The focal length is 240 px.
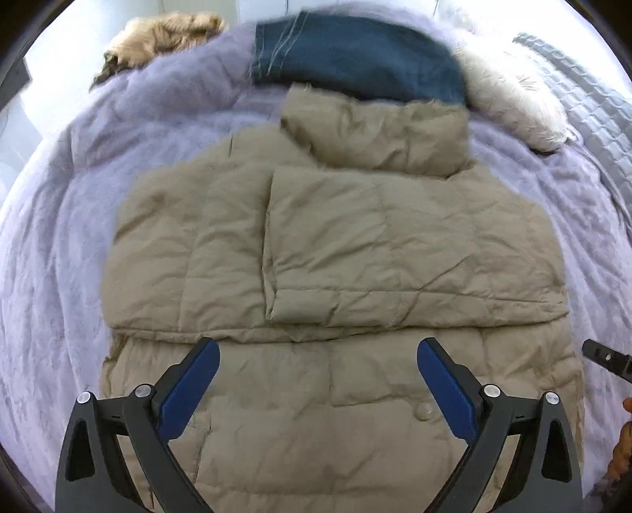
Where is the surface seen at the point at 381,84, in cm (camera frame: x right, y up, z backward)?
(11.4, 33.3, -33.5)

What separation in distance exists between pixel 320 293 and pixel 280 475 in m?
0.134

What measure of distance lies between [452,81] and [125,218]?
2.007 ft

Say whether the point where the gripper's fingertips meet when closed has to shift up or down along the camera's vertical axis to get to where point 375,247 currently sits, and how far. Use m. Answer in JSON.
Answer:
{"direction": "up", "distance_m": 0.052}

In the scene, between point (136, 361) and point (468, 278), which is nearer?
point (136, 361)

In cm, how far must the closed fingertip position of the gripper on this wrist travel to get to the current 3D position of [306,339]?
4.5

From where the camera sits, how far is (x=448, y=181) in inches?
9.19

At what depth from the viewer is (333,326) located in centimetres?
17.5

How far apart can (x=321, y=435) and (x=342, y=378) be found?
0.045 m

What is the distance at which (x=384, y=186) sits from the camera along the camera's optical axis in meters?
0.213

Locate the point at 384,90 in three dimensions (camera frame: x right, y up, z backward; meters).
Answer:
(0.122, 0.325, -0.344)

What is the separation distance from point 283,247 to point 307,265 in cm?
2.4

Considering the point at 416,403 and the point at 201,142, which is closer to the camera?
the point at 416,403

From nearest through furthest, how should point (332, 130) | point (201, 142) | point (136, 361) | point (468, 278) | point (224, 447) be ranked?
1. point (224, 447)
2. point (136, 361)
3. point (468, 278)
4. point (332, 130)
5. point (201, 142)

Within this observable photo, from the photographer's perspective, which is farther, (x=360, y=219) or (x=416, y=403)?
(x=360, y=219)

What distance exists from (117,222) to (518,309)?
0.400 meters

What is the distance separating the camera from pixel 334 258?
18.3cm

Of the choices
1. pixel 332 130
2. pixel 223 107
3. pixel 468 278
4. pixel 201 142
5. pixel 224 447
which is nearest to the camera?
pixel 224 447

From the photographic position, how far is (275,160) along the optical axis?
0.729ft

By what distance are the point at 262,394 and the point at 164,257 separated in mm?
129

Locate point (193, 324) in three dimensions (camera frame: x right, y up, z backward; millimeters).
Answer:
(-89, -39, -155)

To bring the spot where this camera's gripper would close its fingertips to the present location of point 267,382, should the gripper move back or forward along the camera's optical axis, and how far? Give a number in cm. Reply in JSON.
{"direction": "forward", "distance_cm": 2.2}

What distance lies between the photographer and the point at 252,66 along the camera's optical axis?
30.9 cm

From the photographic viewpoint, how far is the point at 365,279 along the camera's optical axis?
17.9cm

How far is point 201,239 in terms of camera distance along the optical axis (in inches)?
7.00

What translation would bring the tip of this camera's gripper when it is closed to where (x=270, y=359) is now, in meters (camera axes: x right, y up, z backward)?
(-0.033, -0.029, -0.031)

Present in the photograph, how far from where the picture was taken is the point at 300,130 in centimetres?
23.6
